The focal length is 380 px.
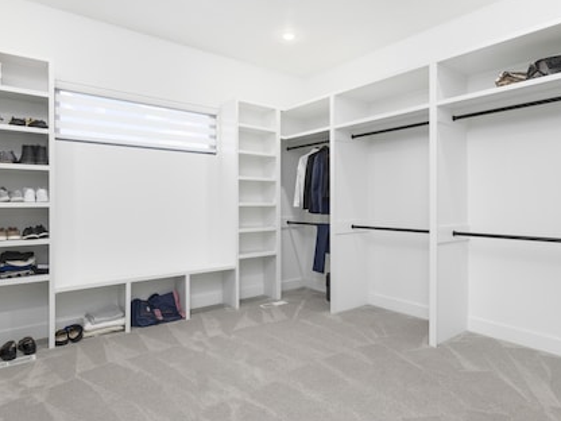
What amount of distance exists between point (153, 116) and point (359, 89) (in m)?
2.12

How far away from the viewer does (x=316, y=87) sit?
4951 mm

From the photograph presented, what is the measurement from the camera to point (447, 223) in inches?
117

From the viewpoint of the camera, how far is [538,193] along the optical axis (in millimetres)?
2736

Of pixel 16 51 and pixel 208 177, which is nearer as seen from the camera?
pixel 16 51

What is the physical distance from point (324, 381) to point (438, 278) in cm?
120

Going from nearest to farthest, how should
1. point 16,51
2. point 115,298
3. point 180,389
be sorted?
1. point 180,389
2. point 16,51
3. point 115,298

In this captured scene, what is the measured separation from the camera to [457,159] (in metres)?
3.08

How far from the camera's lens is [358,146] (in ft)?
13.1

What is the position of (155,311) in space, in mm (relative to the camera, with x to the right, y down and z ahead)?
(-1152, 944, 3751)

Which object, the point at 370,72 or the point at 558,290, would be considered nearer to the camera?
the point at 558,290

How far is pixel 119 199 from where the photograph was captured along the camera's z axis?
385 centimetres

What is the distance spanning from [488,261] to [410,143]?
1.36 meters

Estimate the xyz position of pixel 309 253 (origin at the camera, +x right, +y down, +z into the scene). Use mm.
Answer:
(404, 560, 5031)

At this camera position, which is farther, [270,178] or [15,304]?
[270,178]

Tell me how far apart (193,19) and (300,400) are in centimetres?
327

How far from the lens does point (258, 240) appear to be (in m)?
4.70

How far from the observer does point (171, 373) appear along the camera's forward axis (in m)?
2.66

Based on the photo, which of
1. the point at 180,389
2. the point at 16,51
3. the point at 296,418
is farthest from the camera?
the point at 16,51

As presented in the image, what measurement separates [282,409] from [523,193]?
2376 mm

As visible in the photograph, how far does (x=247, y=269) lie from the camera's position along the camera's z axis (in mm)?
4636

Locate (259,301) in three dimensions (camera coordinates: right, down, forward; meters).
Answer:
(-0.22, 1.03, 4.40)

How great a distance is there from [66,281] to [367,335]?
2670 millimetres
